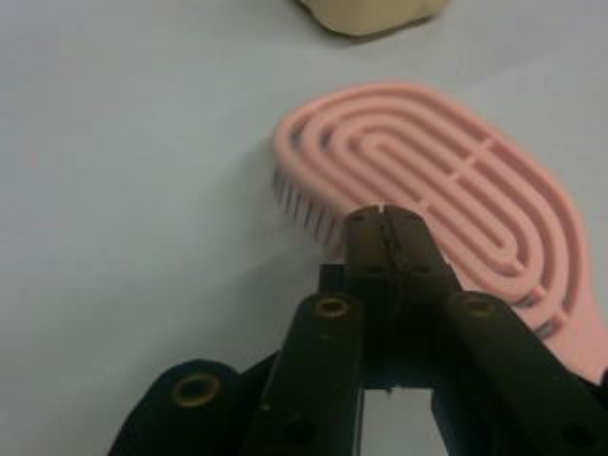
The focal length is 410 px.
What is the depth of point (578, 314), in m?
0.118
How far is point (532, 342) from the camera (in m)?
0.065
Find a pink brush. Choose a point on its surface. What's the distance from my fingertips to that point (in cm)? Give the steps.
Where the fingertips would meet: at (377, 256), depth ≈ 11.4 cm
Pink brush: at (453, 190), depth ≈ 13.9 cm
Ahead = object depth - fingertip depth = 13.9 - 11.4 = 2.5 cm
Right of the fingertips ≈ 2.8 cm
Down from the fingertips ≈ -2.0 cm
Straight-line distance = √(ahead² + right² + down²) = √(2.5² + 2.8² + (-2.0)²) = 4.3 cm
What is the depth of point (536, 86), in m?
0.210
